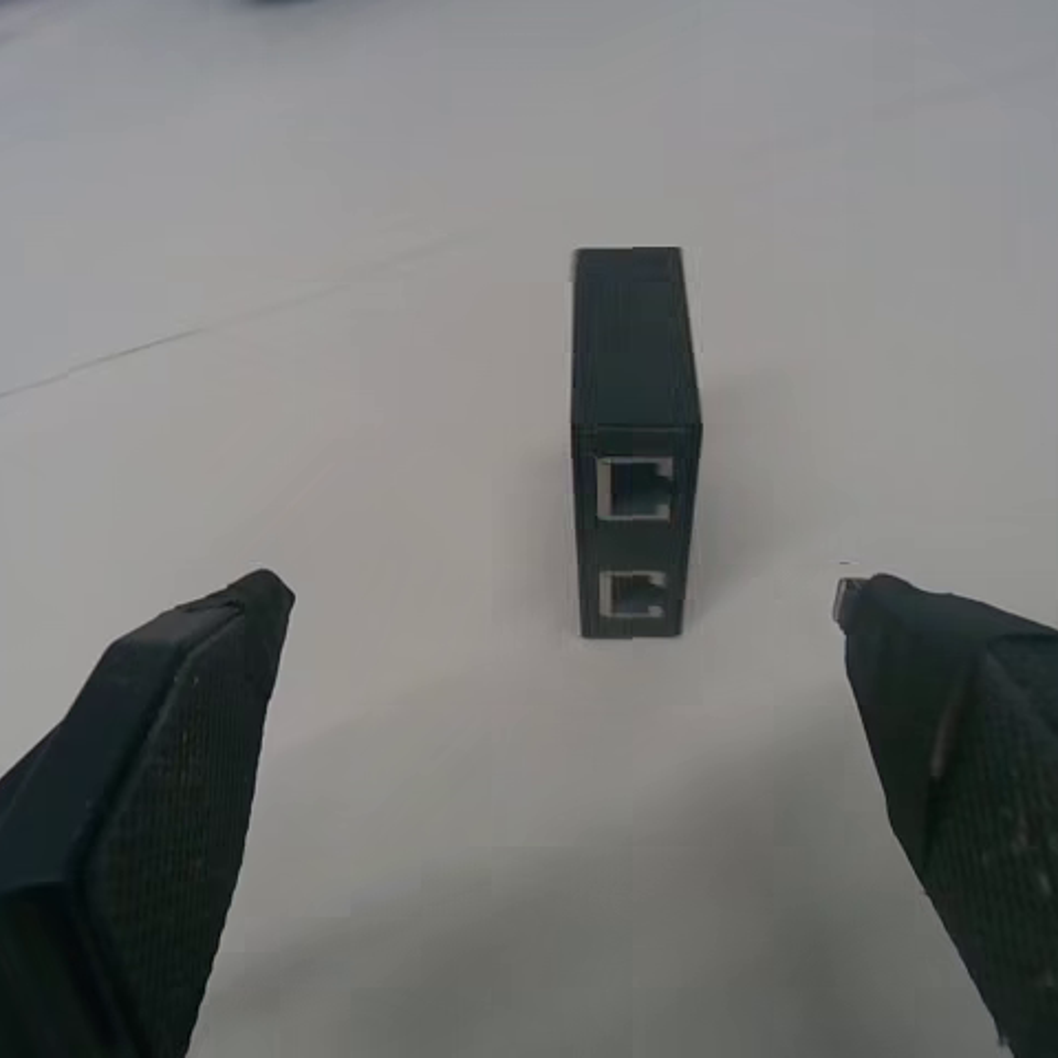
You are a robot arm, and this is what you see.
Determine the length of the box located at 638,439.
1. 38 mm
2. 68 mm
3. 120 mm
2
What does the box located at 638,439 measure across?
19 mm.
